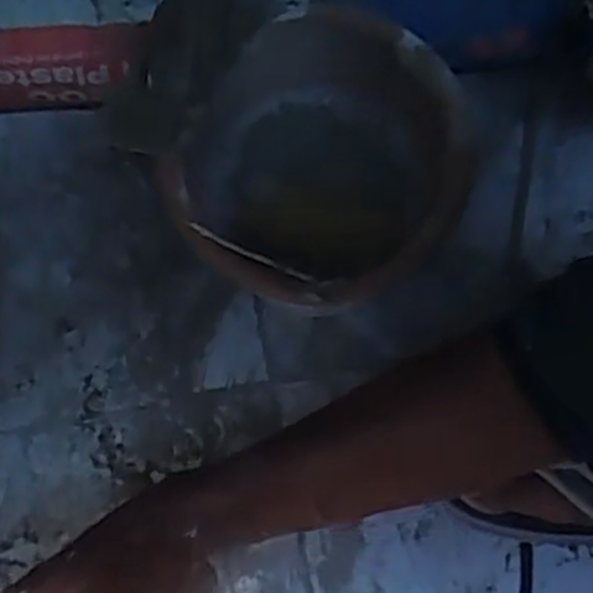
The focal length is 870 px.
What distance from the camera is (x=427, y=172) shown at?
635 mm

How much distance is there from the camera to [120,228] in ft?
2.549

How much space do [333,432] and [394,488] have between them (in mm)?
44

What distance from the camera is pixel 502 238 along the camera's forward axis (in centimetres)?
74.1

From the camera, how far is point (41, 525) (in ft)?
2.205

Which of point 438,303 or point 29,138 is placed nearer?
point 438,303

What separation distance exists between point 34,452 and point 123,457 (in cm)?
7.3

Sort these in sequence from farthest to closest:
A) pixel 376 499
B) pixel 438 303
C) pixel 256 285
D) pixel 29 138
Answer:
pixel 29 138 → pixel 438 303 → pixel 256 285 → pixel 376 499

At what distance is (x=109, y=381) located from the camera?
71.7cm

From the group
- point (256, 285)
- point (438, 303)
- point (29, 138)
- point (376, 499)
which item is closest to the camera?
point (376, 499)

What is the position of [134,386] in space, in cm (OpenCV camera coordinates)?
(-13.3, 7.4, 71.2)

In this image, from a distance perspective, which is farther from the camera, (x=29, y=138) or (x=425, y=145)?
(x=29, y=138)

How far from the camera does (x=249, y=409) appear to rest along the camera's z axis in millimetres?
704

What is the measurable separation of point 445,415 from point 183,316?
0.335m

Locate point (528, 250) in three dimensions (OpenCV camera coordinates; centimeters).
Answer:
(19.5, -3.9, 73.9)

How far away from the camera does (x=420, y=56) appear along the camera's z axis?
63.5cm

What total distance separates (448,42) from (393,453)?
38.4 cm

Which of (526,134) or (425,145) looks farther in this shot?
(526,134)

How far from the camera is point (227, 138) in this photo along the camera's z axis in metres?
0.662

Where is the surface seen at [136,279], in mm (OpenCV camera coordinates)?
(-141, -15, 763)

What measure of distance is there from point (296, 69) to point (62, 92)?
0.806ft

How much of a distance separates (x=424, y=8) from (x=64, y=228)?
0.362 meters

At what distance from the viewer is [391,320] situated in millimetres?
726
